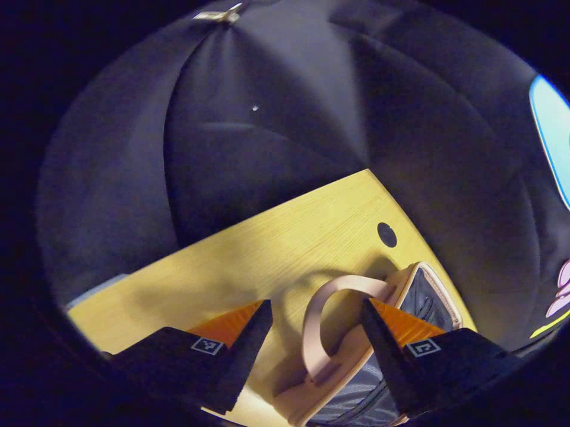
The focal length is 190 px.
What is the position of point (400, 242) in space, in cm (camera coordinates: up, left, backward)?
(-6.1, -21.2, -30.2)

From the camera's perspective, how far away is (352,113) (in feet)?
0.930

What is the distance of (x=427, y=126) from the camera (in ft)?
0.650

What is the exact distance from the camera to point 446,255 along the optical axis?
28.2cm

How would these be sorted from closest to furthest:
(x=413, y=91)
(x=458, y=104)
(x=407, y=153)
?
(x=458, y=104) → (x=413, y=91) → (x=407, y=153)

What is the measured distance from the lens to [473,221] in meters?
0.203

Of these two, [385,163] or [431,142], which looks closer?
[431,142]

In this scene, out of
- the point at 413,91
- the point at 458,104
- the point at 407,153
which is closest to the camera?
the point at 458,104

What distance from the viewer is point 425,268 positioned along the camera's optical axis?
17.9 centimetres

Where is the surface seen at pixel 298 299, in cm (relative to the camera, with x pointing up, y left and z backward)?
(-11.4, -1.3, -20.3)

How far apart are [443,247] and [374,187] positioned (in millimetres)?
208

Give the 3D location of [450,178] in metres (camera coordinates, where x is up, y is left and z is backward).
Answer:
(0.068, -0.259, -0.212)

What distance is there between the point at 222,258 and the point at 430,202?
0.347 meters

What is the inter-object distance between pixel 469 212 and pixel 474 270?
15.7 centimetres

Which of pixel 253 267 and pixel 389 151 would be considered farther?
pixel 389 151

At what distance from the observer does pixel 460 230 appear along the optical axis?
0.765 ft

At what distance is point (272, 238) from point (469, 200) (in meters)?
0.317

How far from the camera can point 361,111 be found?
275 mm

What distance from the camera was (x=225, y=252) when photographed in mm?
209

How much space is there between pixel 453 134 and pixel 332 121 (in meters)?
0.217

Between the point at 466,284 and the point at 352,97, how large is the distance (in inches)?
19.91

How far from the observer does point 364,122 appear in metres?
0.291

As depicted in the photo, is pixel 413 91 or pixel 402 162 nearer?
pixel 413 91
